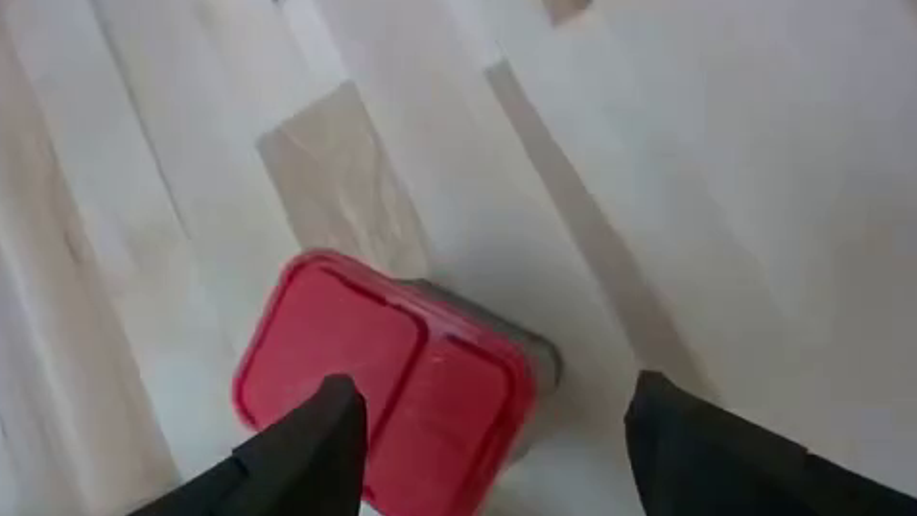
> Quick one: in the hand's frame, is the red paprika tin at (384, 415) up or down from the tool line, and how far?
The up/down offset of the red paprika tin at (384, 415) from the tool axis, in the end effector's frame, is 2.2 centimetres down.
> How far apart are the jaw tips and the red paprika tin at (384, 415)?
The fingertips are 4.7 centimetres from the red paprika tin at (384, 415).
